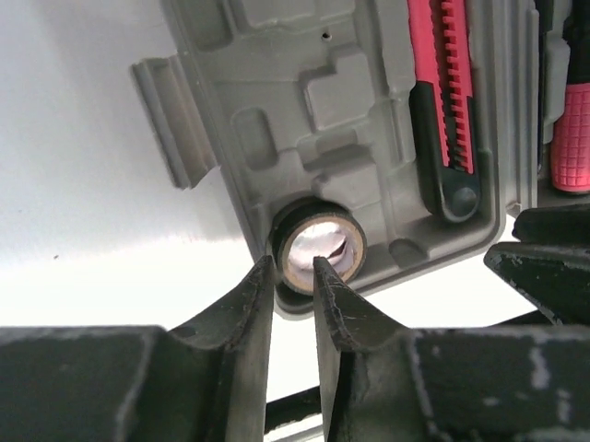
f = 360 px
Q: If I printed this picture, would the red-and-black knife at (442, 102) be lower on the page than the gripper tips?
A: no
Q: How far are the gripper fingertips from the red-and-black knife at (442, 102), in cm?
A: 9.6 cm
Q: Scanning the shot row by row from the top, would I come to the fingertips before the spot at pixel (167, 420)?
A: yes
